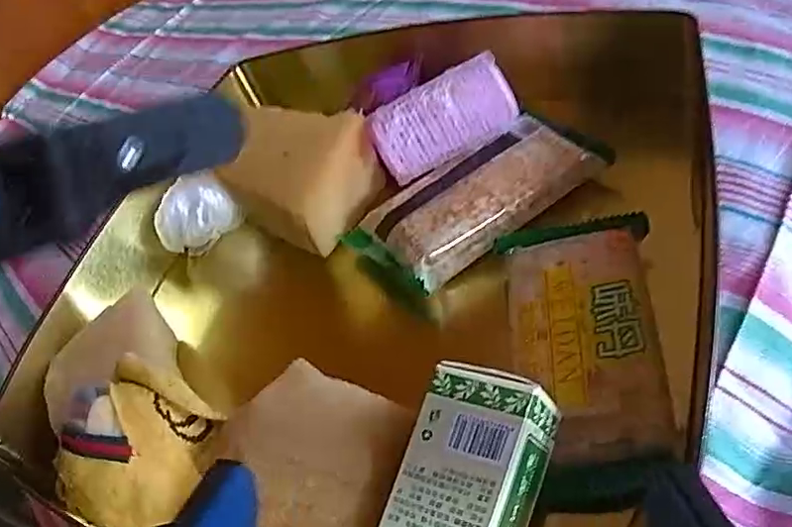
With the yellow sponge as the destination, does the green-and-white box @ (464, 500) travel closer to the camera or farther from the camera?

farther

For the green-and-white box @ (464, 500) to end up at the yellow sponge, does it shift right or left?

left

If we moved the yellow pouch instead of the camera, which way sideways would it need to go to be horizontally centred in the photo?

right

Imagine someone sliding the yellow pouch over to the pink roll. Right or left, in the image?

right

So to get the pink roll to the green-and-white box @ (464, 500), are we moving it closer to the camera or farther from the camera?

closer

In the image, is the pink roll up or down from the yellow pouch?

up

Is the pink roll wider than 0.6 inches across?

yes

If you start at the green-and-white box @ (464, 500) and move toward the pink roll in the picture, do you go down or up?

up

